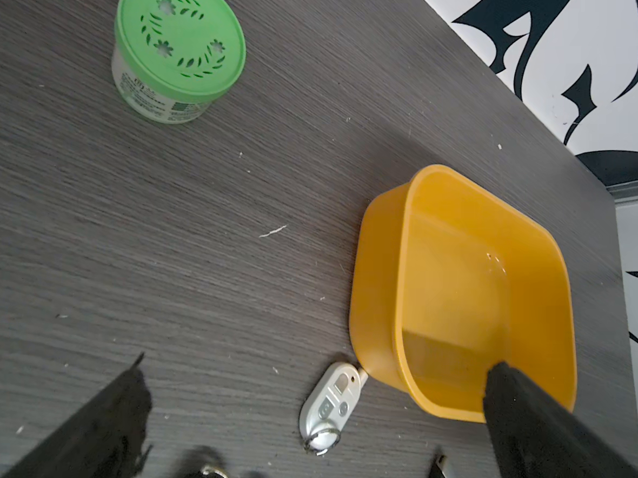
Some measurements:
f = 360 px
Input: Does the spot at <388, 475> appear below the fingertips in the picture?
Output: yes
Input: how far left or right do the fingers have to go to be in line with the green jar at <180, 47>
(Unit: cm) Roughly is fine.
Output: 7 centimetres to the left
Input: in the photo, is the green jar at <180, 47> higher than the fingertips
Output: yes
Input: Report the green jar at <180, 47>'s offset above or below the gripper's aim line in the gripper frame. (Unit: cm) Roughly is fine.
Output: 6 centimetres up
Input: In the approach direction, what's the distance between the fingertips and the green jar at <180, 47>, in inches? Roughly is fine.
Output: 6 inches
